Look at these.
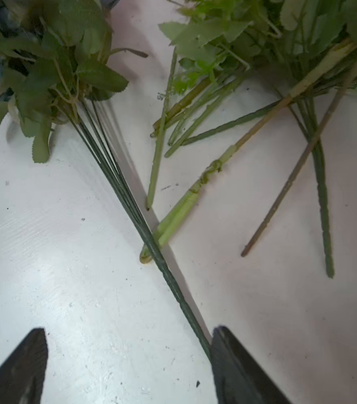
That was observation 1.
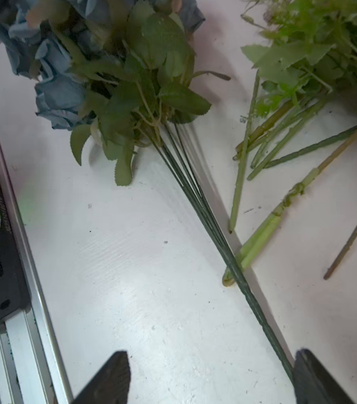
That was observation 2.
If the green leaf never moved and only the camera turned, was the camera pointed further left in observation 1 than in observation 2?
No
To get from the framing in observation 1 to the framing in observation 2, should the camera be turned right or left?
Left
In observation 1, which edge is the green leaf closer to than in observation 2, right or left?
Left
